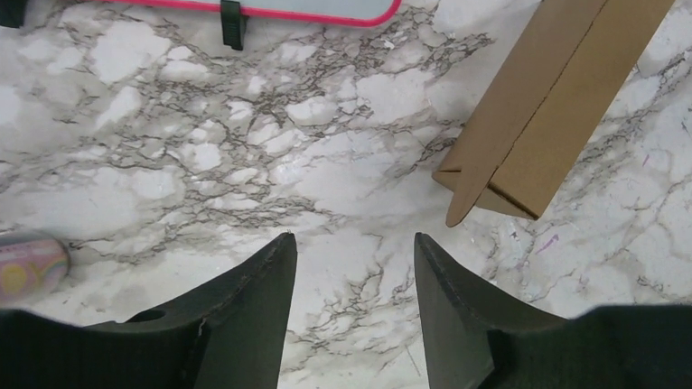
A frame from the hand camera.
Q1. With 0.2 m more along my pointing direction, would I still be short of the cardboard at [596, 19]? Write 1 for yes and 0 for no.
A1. 0

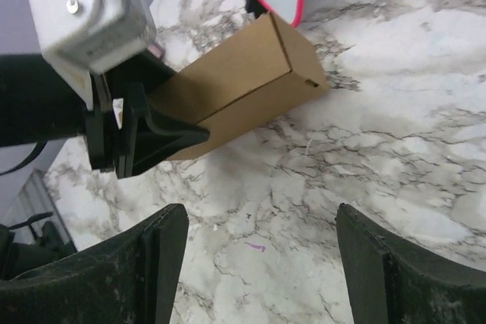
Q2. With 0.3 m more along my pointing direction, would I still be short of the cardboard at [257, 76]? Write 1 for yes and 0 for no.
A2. 0

